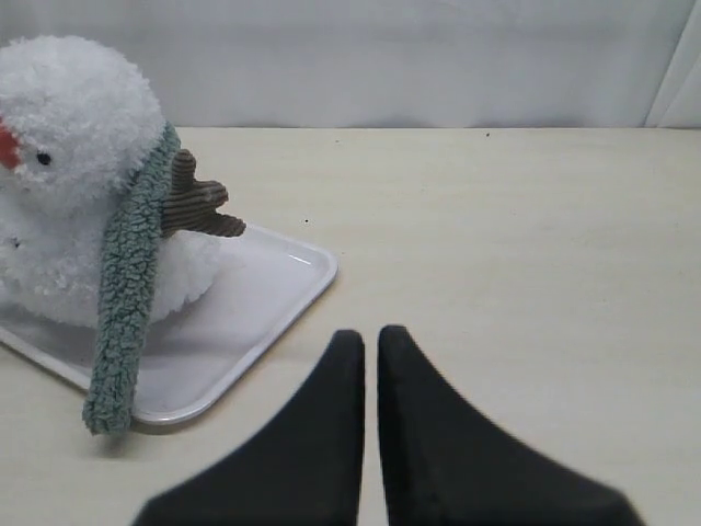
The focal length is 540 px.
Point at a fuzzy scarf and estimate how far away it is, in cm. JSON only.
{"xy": [133, 232], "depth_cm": 30.4}
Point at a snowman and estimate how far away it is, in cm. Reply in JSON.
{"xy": [91, 147], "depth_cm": 29.4}
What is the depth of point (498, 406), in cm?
33.4
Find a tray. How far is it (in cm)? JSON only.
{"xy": [203, 347], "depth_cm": 37.4}
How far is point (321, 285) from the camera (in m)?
0.423
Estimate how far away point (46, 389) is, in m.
0.344
